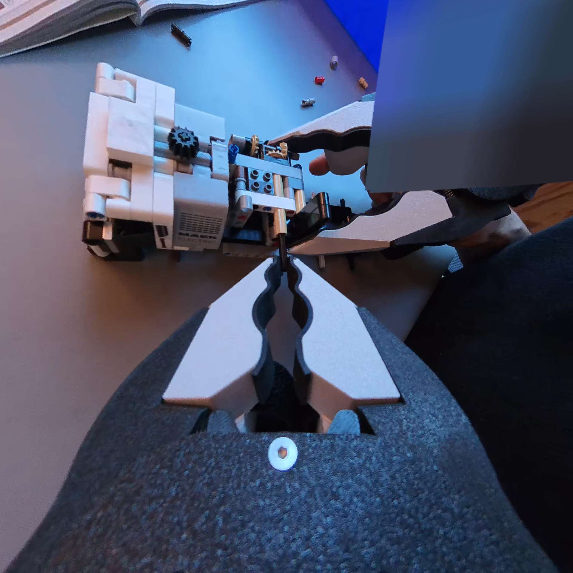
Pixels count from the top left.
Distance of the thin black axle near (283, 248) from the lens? ~14.3 centimeters.
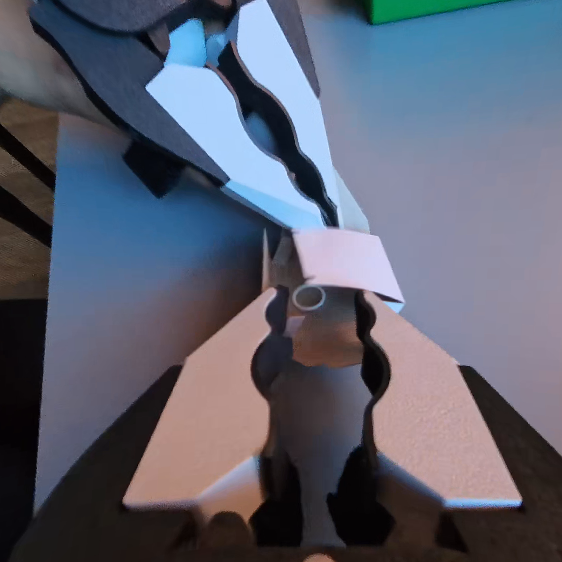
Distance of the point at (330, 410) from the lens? ~15.7 centimeters.
